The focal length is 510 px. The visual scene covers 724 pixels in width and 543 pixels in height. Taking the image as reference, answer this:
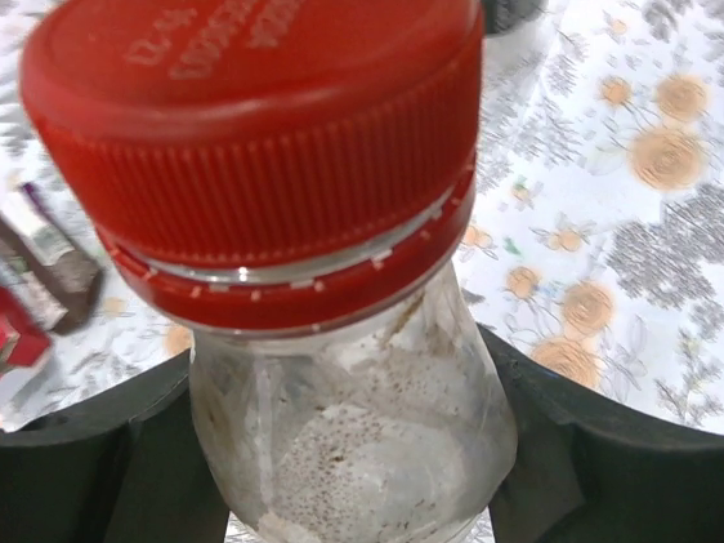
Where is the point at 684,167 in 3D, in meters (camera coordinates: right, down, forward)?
(0.196, -0.063, 0.303)

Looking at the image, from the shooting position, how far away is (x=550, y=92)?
331mm

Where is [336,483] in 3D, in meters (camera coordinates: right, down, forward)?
(-0.004, 0.033, 0.079)

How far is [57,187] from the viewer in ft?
1.307

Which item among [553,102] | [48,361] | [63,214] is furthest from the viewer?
[63,214]

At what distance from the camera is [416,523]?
83 mm

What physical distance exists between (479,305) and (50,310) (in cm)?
29.5

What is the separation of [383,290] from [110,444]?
41mm

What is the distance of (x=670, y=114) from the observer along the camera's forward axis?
31.2 cm

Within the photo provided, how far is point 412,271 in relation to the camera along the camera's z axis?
0.066 metres

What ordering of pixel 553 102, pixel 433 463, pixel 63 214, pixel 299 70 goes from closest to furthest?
pixel 299 70, pixel 433 463, pixel 553 102, pixel 63 214

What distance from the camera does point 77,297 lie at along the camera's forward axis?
1.162ft

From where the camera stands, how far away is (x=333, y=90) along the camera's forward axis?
1.90 inches

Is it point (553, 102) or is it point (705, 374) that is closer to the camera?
point (705, 374)

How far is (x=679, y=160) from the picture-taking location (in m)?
0.304

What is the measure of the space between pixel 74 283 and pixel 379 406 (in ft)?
1.136

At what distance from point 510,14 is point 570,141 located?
8.7cm

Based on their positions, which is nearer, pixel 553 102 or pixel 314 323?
pixel 314 323

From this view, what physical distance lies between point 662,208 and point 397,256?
0.298 metres

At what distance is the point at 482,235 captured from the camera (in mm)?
319

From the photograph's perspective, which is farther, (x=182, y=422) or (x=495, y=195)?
(x=495, y=195)

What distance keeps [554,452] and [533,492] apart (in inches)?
0.53

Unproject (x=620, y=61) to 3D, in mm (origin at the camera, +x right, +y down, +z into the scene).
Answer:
(169, -137, 326)
